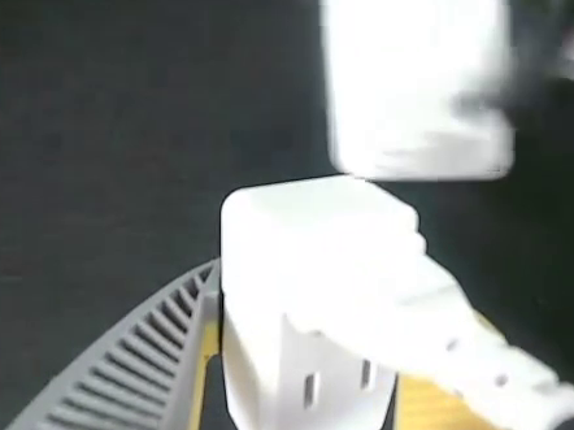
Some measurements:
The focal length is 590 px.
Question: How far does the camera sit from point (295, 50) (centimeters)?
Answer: 11.4 cm

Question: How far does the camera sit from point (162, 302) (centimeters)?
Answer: 10.9 cm

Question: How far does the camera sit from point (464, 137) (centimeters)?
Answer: 11.1 cm

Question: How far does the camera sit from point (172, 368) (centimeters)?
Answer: 9.6 cm

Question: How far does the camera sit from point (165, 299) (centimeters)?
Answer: 11.0 cm

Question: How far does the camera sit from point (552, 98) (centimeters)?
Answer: 11.2 cm

